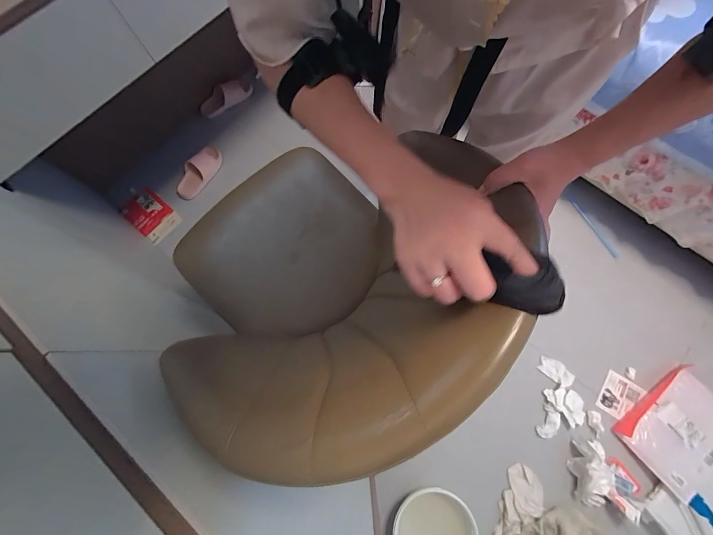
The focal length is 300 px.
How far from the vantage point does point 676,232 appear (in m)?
1.004

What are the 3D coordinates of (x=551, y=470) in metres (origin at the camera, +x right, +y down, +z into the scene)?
(0.633, 0.660, 0.980)

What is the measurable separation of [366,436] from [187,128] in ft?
5.679

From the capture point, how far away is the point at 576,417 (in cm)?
102.1

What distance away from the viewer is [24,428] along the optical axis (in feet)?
1.086

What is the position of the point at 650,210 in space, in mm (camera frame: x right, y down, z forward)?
(993, -194, 1023)

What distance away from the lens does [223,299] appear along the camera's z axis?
725 millimetres

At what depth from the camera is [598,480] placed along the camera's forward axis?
89.9cm

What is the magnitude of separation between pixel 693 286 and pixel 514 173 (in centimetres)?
136.2

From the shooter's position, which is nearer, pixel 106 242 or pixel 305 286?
pixel 305 286

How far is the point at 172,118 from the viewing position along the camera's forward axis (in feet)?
4.697

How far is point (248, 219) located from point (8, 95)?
1.410ft

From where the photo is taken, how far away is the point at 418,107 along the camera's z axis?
1.932 ft

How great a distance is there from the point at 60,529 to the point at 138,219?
1.211 metres

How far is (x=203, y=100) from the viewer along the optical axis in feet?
4.645

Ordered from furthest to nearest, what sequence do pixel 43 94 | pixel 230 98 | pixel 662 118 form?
pixel 230 98
pixel 43 94
pixel 662 118

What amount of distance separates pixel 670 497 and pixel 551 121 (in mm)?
1223

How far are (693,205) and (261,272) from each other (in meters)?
1.292

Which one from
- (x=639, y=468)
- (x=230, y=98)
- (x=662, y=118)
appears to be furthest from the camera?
(x=230, y=98)

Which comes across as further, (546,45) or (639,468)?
(639,468)

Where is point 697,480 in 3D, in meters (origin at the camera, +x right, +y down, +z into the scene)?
(1.037, 0.650, 0.920)

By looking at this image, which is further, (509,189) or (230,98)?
(230,98)

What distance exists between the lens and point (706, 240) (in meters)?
0.962
